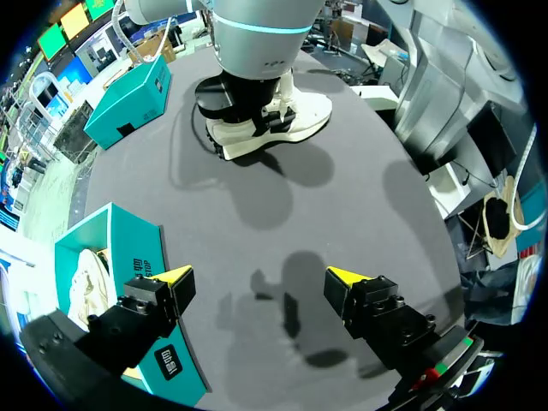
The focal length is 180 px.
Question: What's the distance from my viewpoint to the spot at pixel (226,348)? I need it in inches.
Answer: Around 9.4 in.

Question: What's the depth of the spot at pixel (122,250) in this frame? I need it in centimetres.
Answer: I'd estimate 20.1 cm.

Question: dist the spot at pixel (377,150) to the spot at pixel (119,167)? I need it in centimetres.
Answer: The distance is about 72.4 cm.

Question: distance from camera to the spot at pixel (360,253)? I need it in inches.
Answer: Looks like 11.2 in.

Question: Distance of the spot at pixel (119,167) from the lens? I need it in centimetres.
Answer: Depth: 41.5 cm.

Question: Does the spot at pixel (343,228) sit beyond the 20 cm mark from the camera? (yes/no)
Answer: Yes

